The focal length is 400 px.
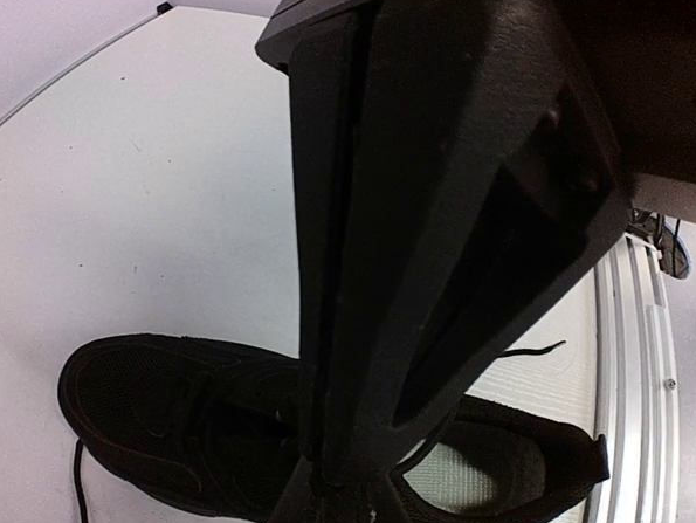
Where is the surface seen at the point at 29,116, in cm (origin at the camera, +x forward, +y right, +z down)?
(37.1, -40.4, -18.4)

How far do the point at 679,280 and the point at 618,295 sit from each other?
118 mm

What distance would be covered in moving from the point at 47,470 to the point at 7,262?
18.6cm

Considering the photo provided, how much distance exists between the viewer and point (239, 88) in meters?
0.433

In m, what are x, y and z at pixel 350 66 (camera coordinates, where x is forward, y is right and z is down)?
(0.054, 0.000, -0.029)

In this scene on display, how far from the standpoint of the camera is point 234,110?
405mm

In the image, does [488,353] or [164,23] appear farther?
[164,23]

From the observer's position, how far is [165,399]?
0.162 meters

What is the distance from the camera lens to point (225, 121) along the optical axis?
39.2 centimetres

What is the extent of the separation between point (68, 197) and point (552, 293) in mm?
390

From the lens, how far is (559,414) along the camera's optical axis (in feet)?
0.831

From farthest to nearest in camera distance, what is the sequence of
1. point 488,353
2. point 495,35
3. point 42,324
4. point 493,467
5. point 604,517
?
point 42,324 → point 604,517 → point 493,467 → point 488,353 → point 495,35

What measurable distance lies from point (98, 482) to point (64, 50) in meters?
0.609

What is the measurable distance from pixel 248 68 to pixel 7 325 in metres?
0.404

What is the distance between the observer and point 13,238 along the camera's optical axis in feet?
0.897

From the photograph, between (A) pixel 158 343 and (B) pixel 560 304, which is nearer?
(A) pixel 158 343

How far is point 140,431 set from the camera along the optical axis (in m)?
0.155

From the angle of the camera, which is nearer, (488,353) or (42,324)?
(488,353)

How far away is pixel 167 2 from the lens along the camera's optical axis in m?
0.619

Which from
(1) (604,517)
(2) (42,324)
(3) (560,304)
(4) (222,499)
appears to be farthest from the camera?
(3) (560,304)

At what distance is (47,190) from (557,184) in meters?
0.417

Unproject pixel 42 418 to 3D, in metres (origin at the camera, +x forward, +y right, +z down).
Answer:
(0.200, -0.205, 0.106)

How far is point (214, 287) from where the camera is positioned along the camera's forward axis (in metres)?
0.279
